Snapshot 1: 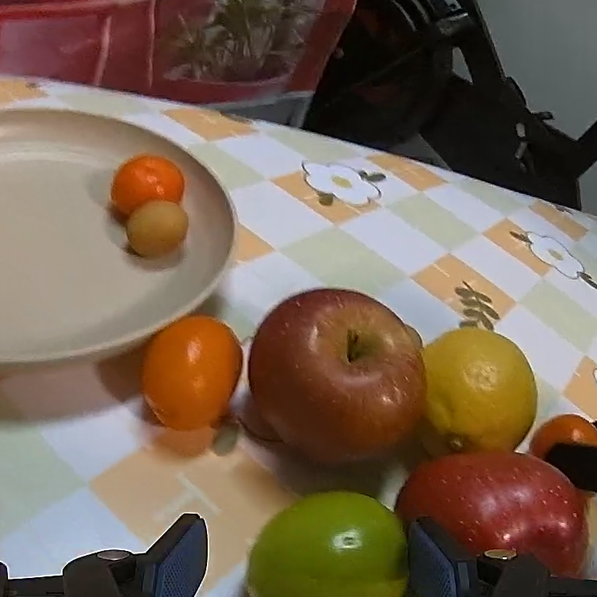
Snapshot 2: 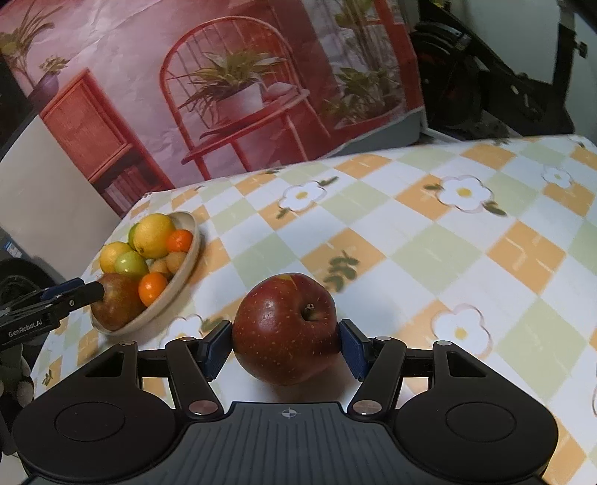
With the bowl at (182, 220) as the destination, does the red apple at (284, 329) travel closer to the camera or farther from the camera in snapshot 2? farther
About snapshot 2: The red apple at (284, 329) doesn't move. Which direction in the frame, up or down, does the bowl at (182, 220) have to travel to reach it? down
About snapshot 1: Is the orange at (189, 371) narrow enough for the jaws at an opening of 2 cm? no
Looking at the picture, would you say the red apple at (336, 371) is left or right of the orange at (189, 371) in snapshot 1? right
